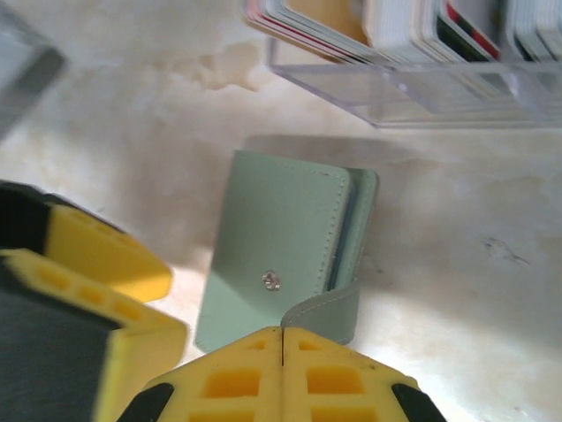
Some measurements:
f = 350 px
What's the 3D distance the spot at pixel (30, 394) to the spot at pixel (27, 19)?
Looks like 12.2 in.

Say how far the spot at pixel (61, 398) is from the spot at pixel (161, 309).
They're about 4.6 in apart.

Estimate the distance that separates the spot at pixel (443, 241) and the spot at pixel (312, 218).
They're about 2.3 in apart.

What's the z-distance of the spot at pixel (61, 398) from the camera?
About 3.6 in from the camera.

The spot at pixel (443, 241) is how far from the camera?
That's 5.7 in.

